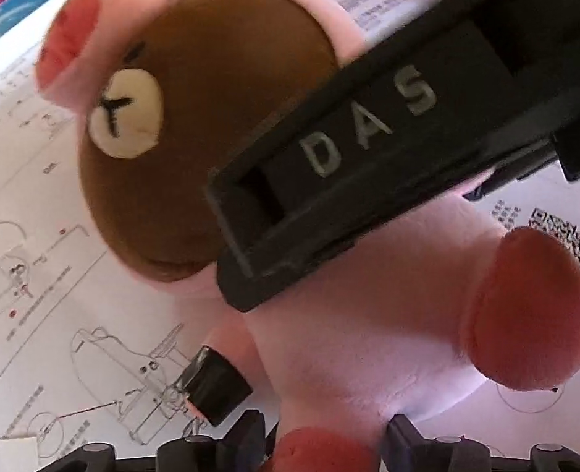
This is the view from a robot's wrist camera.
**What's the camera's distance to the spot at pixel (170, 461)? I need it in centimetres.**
approximately 8.7 cm

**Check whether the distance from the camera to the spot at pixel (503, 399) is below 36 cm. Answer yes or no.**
yes

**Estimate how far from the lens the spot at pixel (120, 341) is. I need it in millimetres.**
approximately 210 mm

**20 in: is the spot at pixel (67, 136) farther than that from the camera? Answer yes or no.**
no

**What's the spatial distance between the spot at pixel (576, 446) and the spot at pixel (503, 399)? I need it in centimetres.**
approximately 3.9 cm

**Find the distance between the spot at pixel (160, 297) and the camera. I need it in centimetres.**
approximately 22.3 cm

